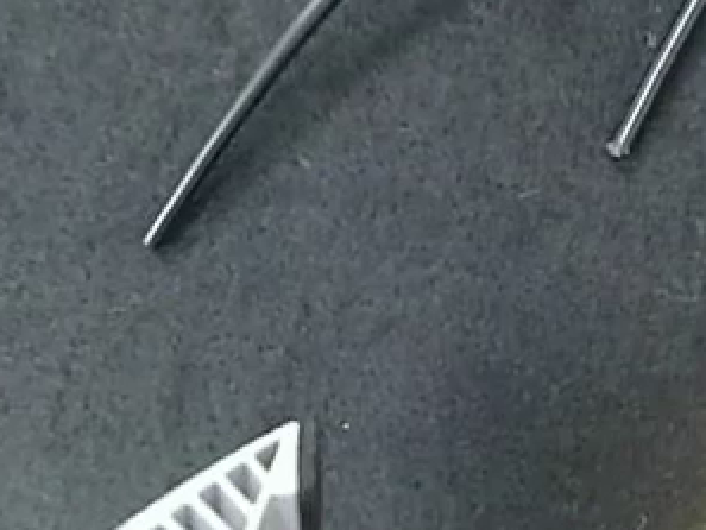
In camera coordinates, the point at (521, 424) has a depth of 163mm.
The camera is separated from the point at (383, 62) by 173mm.
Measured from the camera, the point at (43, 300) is 169mm away.
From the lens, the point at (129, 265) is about 169mm away.
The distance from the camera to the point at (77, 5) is 177mm.
